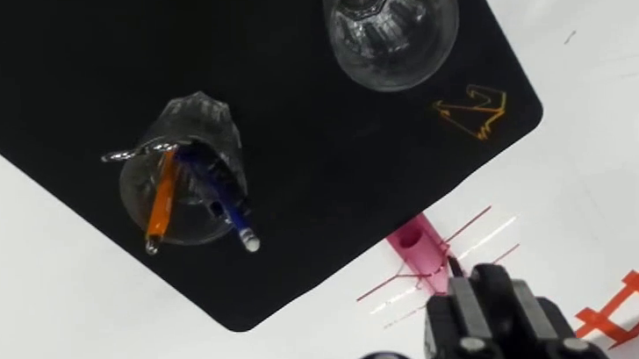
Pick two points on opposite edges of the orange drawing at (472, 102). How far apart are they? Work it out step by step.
Physical size ≈ 4.0 cm
Edges: (458, 126), (482, 86)
Size in the image = √((482 − 458)² + (126 − 86)²) = 47 px
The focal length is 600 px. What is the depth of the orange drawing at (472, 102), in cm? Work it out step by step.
Distance from the camera = focal length × physical size ÷ size in the image = 600 × 4.0 ÷ 47 = 51.1 cm
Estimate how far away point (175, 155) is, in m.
0.361
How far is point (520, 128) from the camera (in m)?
0.545
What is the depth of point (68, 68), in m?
0.442
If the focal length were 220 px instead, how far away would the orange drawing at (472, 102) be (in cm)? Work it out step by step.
Distance from the camera = focal length × physical size ÷ size in the image = 220 × 4.0 ÷ 47 = 18.7 cm
